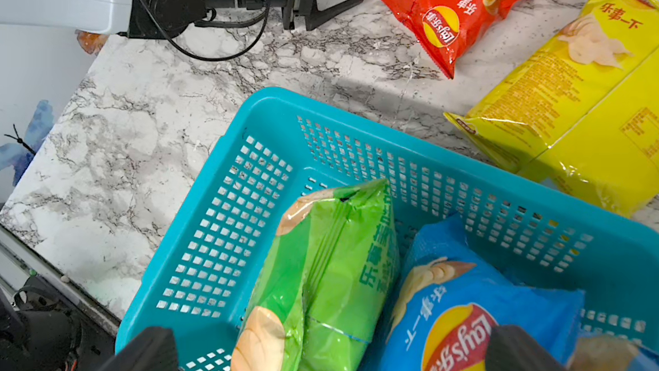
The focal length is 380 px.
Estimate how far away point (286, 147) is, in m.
0.413
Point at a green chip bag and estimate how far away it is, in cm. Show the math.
Location: (331, 265)
Opposite edges: (249, 304), (365, 349)
Size in the image = sqrt((365 - 249)**2 + (349 - 304)**2) = 124 px
True size ~ 6.6 cm
Depth = focal length * true size / size in the image = 380 * 6.6 / 124 = 20.2 cm
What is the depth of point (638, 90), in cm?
30.5
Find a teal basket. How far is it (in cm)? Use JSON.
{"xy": [296, 146], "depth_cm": 41.3}
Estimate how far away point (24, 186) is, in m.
0.580
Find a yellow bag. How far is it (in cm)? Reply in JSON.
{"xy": [624, 98], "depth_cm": 30.5}
